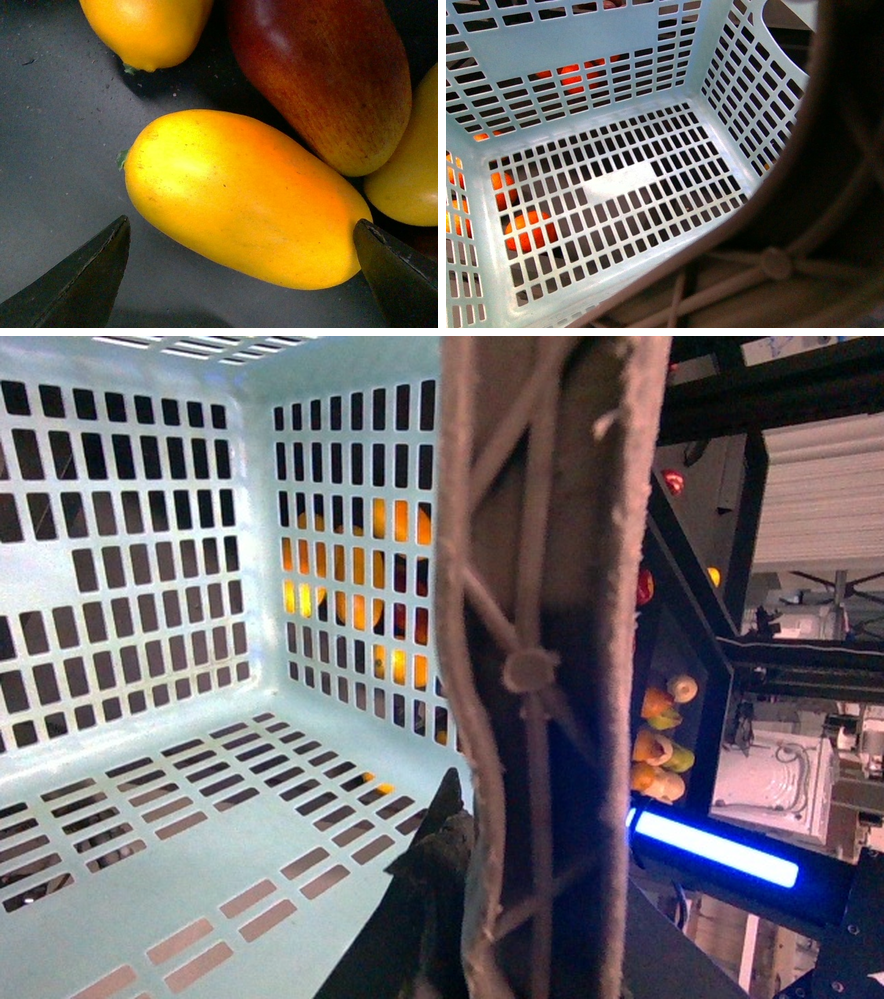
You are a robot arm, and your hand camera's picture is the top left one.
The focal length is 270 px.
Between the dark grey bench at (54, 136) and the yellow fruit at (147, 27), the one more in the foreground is the yellow fruit.
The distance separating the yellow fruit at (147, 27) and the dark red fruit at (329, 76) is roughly 2.6 inches.
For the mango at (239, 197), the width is 2.2 inches.
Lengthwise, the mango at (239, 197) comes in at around 3.6 inches.
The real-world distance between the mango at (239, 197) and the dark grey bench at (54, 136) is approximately 4.0 inches.
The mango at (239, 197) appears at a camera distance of 3.6 inches.
